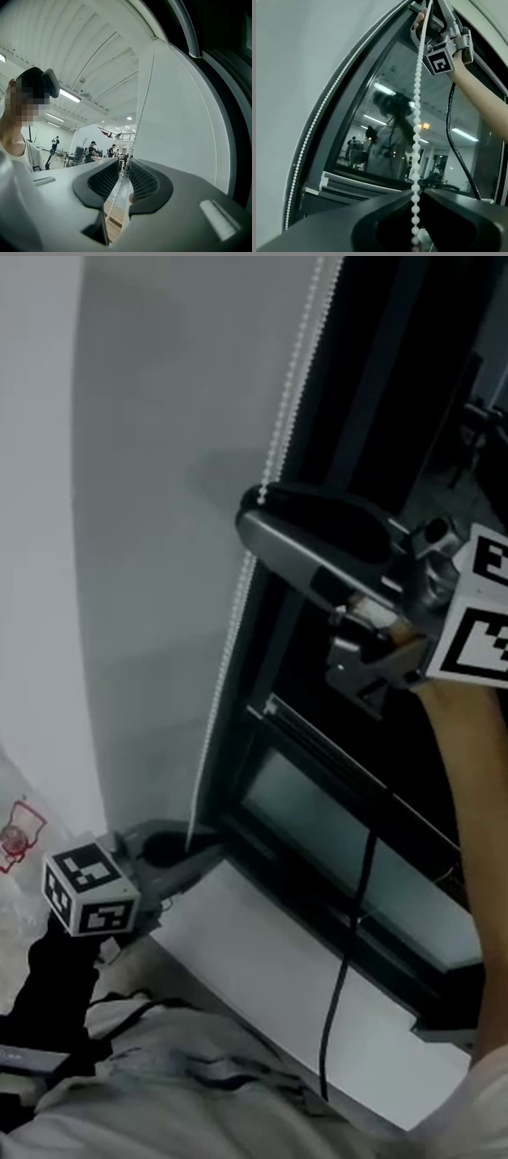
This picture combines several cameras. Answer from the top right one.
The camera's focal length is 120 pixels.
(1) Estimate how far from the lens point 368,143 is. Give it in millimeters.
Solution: Looks like 311mm.
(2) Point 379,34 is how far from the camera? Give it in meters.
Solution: 0.335m or so.
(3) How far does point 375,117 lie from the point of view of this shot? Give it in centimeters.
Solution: Around 32.7cm.
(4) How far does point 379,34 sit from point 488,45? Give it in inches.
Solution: The distance is about 27.5in.
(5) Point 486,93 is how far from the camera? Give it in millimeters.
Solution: Point 486,93 sits about 221mm away.
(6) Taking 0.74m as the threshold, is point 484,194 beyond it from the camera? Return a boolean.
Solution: false
